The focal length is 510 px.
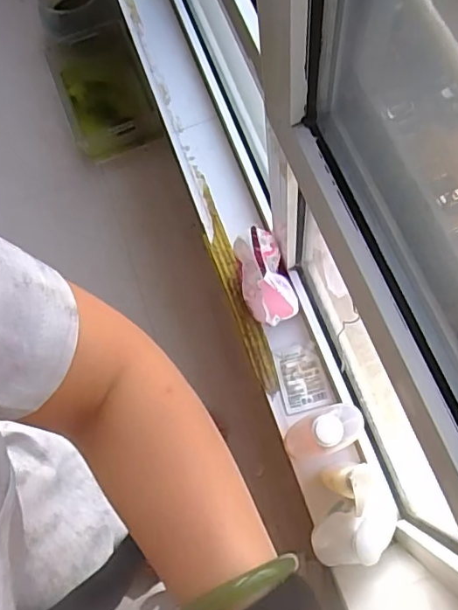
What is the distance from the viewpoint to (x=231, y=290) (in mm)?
1023

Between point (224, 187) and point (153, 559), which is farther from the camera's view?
point (224, 187)

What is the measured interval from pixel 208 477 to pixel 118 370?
73 mm

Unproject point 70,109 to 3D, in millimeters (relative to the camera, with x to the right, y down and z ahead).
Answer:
(-495, -614, 1605)

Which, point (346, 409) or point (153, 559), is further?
point (346, 409)

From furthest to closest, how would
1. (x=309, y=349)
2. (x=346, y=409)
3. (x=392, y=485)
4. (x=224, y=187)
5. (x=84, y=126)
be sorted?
(x=84, y=126)
(x=224, y=187)
(x=309, y=349)
(x=392, y=485)
(x=346, y=409)

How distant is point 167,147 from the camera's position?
59.73 inches

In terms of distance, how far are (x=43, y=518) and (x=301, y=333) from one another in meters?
0.662

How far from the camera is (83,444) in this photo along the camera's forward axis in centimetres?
29.5

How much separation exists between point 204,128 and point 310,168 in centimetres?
78.2

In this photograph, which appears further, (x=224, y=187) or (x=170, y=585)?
(x=224, y=187)

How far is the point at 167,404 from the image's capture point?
27.8cm

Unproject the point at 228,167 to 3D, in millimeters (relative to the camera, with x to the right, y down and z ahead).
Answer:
(0, -309, 1130)

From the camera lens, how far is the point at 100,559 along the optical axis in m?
0.398

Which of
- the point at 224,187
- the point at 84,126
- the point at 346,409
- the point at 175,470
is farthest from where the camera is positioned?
the point at 84,126

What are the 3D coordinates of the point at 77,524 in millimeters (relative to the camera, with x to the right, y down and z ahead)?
(-113, 165, 405)

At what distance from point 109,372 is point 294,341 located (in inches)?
28.37

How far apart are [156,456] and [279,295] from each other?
599 millimetres

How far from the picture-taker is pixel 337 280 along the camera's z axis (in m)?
0.928

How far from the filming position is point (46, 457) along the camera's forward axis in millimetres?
408

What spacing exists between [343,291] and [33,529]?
678mm

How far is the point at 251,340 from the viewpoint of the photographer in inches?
38.98

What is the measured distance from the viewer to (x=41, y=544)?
14.62 inches
